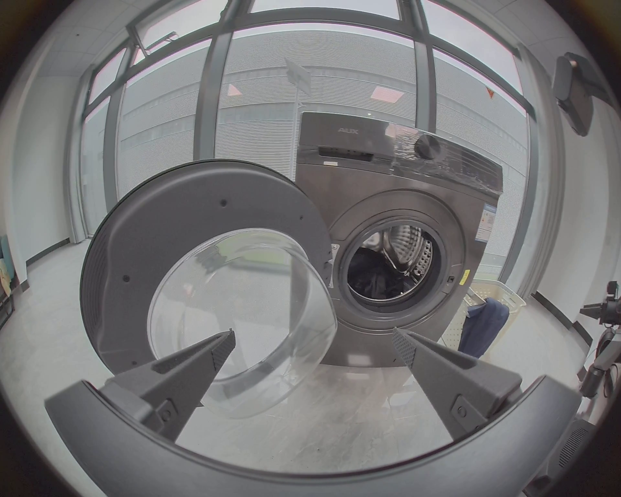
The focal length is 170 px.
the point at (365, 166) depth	33.4 cm
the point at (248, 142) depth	98.4 cm
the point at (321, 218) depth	30.7 cm
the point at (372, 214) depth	38.2 cm
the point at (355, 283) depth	63.3 cm
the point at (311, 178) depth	35.8 cm
